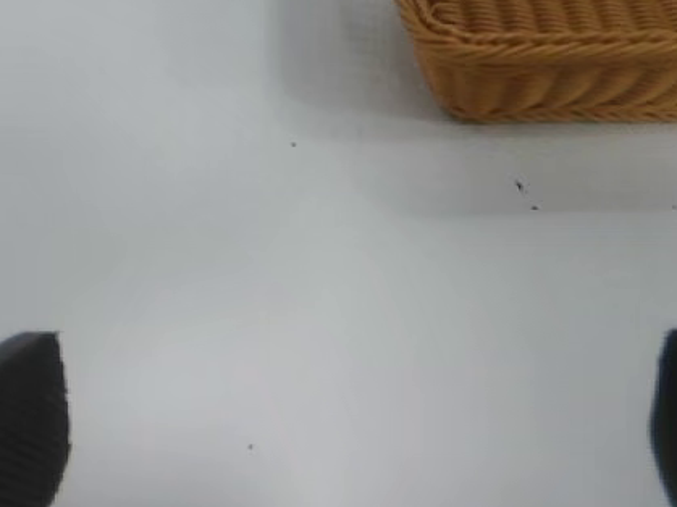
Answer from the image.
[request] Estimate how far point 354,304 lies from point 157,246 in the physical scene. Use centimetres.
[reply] ~9.3 cm
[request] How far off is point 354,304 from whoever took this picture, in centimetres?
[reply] That's 36.5 cm.
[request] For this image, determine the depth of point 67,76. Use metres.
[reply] That's 0.438 m.
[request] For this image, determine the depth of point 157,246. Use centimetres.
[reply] Estimated at 38.0 cm.
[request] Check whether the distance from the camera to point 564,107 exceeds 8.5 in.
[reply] Yes.
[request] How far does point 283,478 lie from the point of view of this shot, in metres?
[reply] 0.323 m or so.
